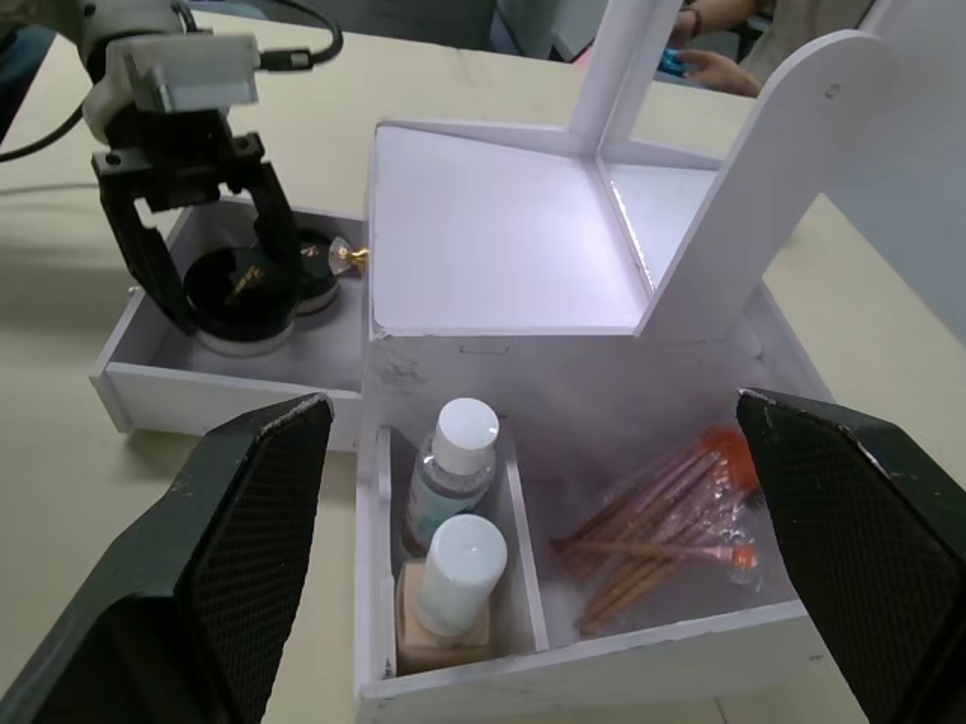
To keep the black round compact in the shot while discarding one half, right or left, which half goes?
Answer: right
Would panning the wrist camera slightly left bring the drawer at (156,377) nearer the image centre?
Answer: yes
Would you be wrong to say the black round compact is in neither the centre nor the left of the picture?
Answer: yes
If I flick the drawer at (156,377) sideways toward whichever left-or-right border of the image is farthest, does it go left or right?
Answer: right
